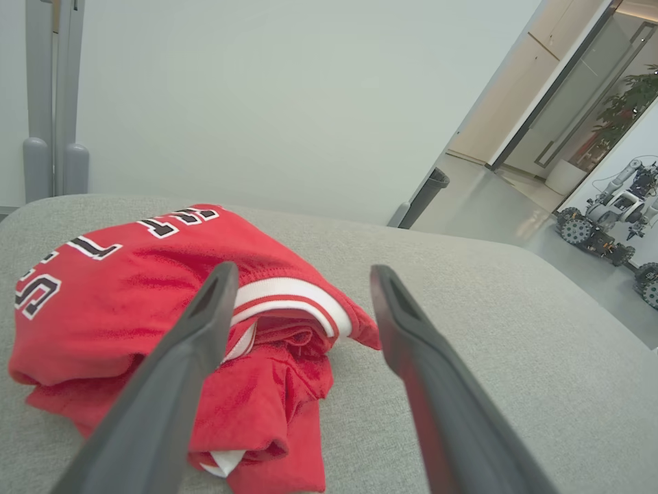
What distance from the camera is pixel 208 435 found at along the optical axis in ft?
0.553

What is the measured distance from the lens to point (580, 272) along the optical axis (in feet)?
8.325

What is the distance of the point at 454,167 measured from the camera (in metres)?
3.434

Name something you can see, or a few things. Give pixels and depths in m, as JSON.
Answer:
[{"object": "dark bin", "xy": [436, 179], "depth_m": 1.249}]

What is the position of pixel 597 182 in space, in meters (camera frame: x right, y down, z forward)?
(2.378, -0.577, 3.190)

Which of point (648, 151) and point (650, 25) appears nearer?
point (648, 151)

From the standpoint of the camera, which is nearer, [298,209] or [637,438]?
[637,438]

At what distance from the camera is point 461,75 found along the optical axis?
922 millimetres

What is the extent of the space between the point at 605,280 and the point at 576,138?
7.369 ft

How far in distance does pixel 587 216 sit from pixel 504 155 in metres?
1.272

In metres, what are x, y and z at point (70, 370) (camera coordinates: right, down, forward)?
(-0.114, 0.055, 0.134)

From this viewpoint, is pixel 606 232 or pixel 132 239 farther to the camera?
pixel 606 232

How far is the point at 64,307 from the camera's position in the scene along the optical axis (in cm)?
13.8

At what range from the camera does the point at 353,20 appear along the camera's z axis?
69.2cm

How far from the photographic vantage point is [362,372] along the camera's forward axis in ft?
1.010

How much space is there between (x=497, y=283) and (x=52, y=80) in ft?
2.744

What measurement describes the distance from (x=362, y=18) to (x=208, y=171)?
468 mm

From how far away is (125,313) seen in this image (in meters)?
0.141
